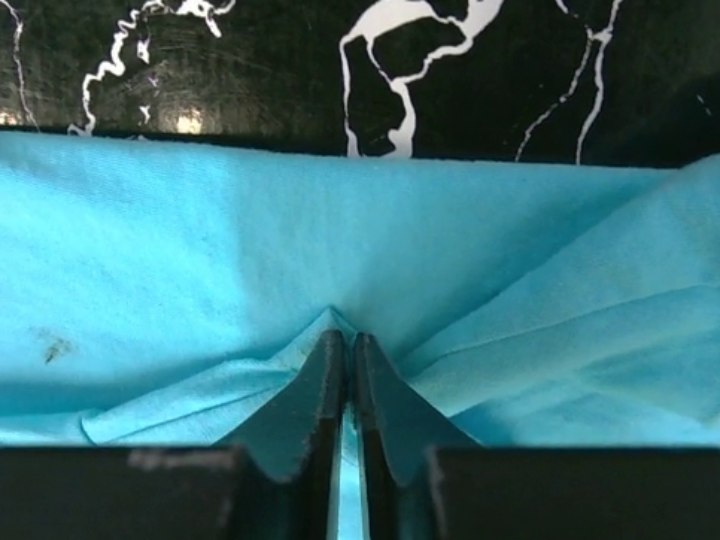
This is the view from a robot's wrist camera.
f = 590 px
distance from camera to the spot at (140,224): 14.1 centimetres
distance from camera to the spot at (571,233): 13.1 centimetres
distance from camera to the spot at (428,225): 13.7 centimetres
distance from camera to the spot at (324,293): 14.5 centimetres
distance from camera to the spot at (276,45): 12.8 centimetres
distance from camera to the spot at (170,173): 13.8 centimetres
